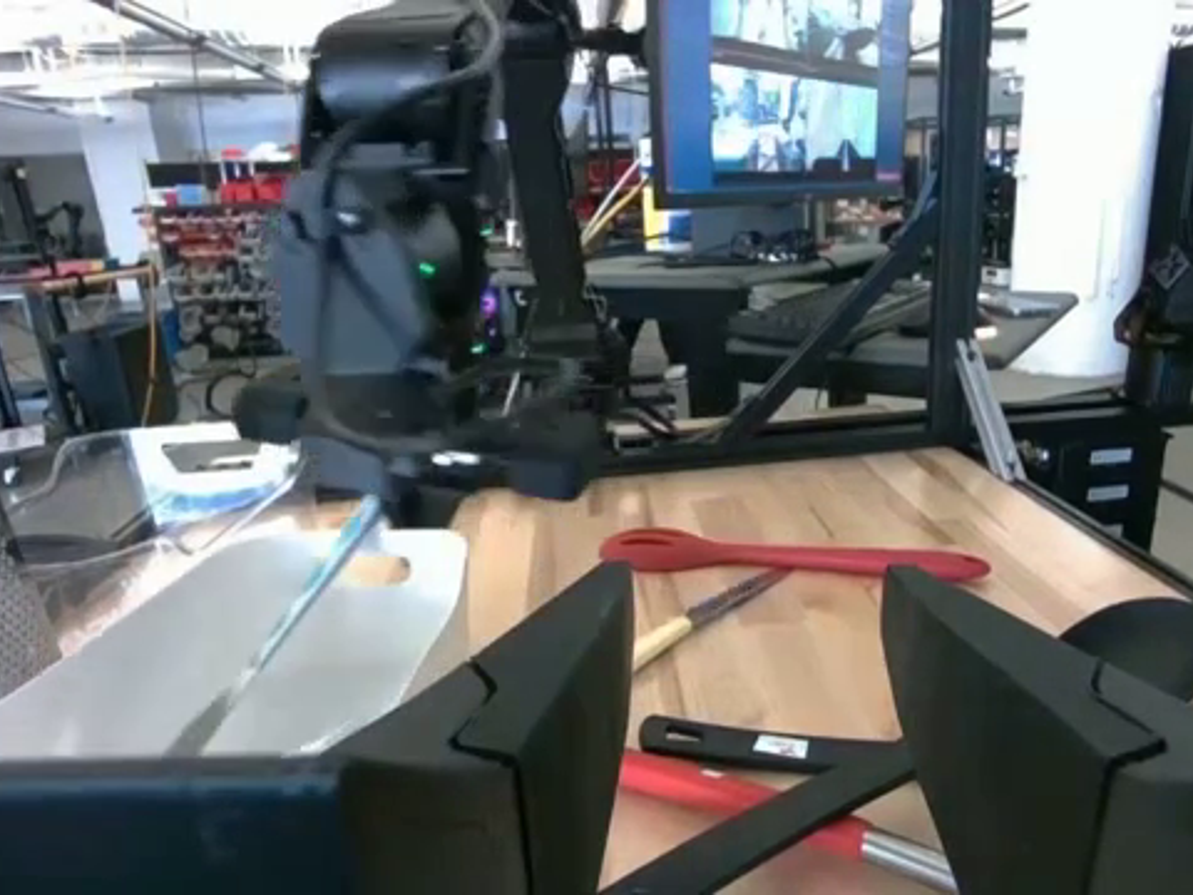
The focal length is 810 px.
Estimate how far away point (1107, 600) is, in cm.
40.1
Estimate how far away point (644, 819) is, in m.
0.286
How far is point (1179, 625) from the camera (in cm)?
36.7
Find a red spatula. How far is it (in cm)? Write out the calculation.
Position in the image: (654, 548)
Opposite edges: (602, 547), (982, 560)
Apparent size = sqrt((982 - 602)^2 + (560 - 547)^2) = 380 px
Actual size: about 20.6 cm
Distance from the camera = focal length * actual size / apparent size = 810 * 20.6 / 380 = 43.9 cm
